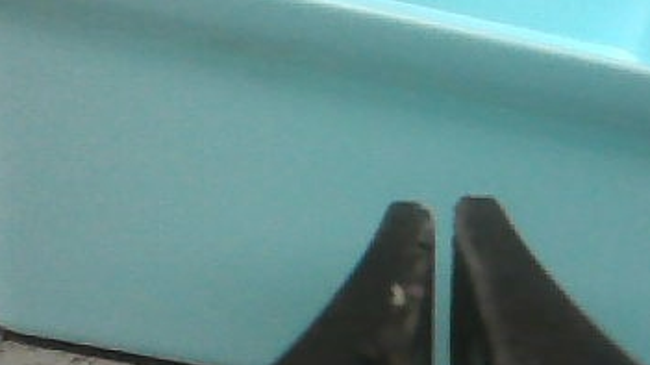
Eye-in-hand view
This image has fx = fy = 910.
Question: What's the left-right and up-down distance between where the gripper is pointing and the large turquoise-blue rectangular box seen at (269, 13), in cm? No need to be exact. Tell me briefly.
Answer: I'd say 3 cm to the left and 1 cm up.

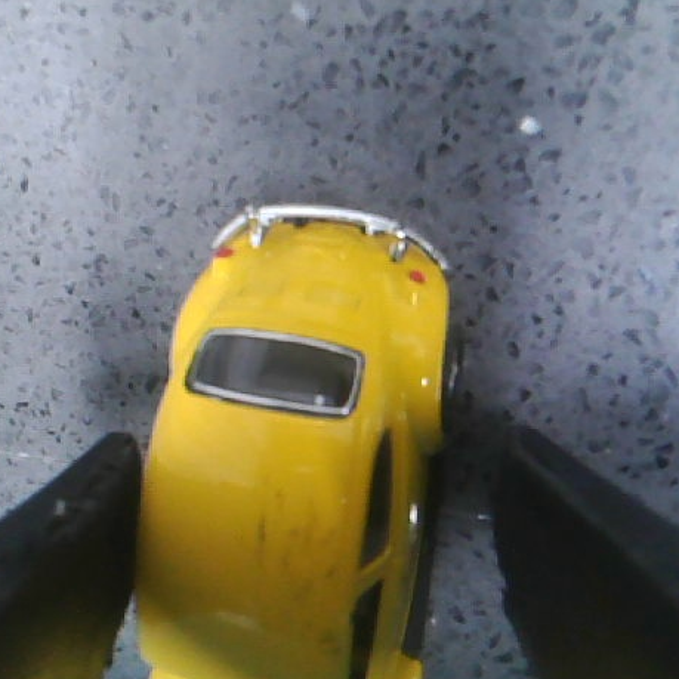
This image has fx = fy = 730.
Question: What's the left-right and up-down distance between where the gripper is pointing and the small yellow toy beetle car, in cm? No need to be exact. Tell me briefly.
Answer: I'd say 0 cm to the left and 2 cm up.

